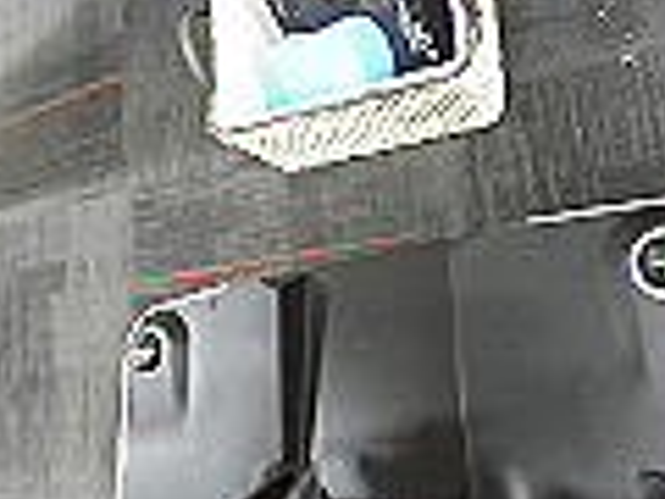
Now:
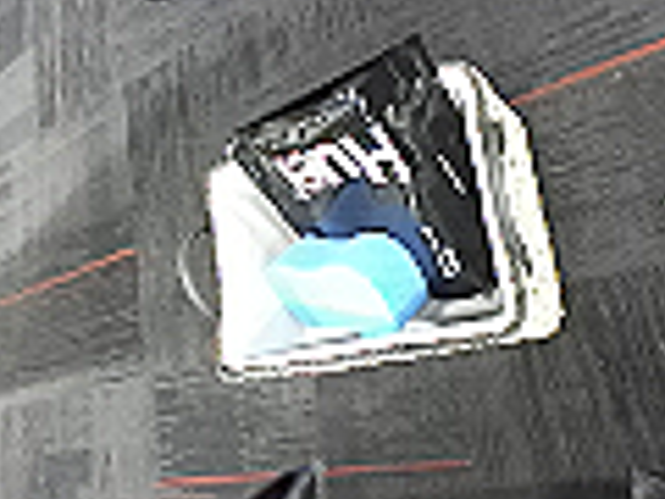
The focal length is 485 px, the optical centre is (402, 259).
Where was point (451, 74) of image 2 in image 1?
out of view
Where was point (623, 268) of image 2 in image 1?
[556, 71]
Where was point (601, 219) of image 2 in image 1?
[544, 31]
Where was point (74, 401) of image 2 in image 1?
[52, 219]
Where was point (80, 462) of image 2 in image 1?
[56, 273]
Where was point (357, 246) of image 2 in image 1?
[338, 24]
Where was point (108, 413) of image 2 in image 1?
[85, 226]
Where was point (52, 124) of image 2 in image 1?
out of view
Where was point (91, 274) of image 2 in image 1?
[74, 101]
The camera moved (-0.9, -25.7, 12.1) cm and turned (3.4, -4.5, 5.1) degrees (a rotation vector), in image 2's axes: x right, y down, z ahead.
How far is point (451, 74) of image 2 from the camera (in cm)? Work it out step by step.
Match in image 1: out of view, so can't triangulate
Depth ≈ 50.3 cm
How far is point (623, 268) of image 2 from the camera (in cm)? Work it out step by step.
Match in image 1: (556, 71)
Lens distortion: small
Without the rotation = (556, 71) rotated by (-3.4, 4.5, -5.1) degrees = (579, 84)
Disparity in y = 84 − 268 = -184 px
Pixels from centre = 84 − 259 = -175 px
Depth = (focal length × move down − pixels from centre × move ahead) ÷ disparity = (485 × (-25.7) − (-175) × 12.1) ÷ (-184) = (-12464.5 − (-2117.5)) ÷ (-184) = -10347 ÷ (-184) = 56.2 cm
